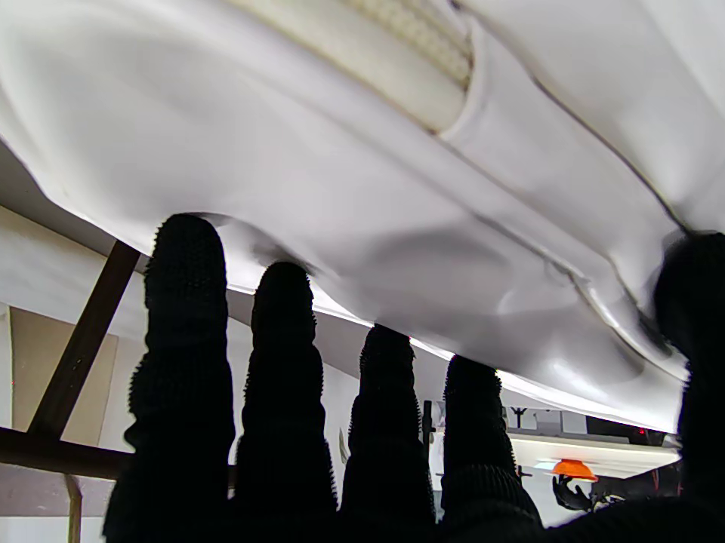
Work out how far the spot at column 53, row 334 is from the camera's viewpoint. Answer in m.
It's roughly 0.366 m from the lens.
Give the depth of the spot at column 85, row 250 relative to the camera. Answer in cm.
It's 36.2 cm away.
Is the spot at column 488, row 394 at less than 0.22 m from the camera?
yes
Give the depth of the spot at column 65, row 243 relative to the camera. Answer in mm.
It's roughly 354 mm from the lens.
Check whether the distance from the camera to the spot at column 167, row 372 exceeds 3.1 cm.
yes
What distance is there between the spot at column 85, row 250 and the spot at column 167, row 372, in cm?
Looks like 36.2 cm.
